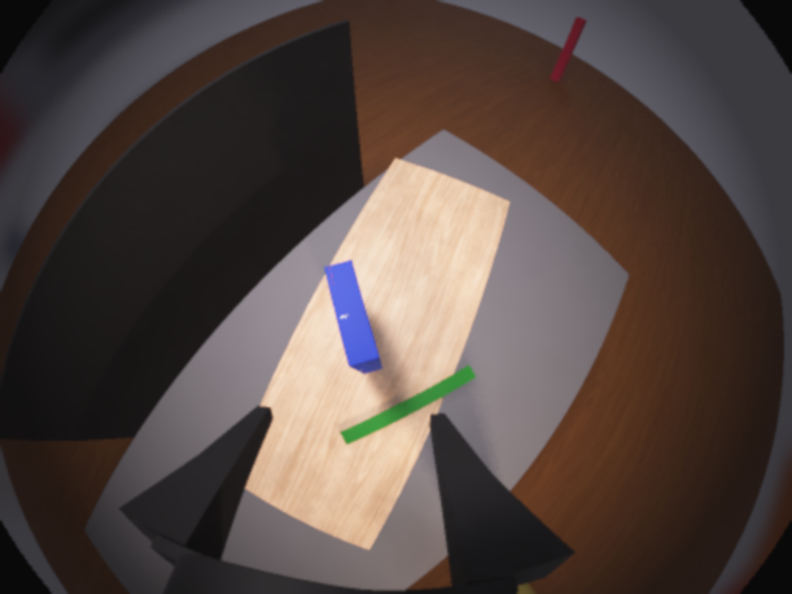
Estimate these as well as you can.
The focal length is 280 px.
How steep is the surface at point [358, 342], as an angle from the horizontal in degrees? ~0°.
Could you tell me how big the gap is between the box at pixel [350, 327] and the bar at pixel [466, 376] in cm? ~5.6 centimetres.
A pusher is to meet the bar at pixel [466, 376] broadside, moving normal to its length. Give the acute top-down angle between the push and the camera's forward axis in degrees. ~28°.
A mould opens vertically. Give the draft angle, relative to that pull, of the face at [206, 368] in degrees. ~90°.
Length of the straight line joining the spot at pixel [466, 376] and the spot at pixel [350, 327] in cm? ~22.0 centimetres.
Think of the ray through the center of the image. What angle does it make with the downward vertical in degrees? ~18°.
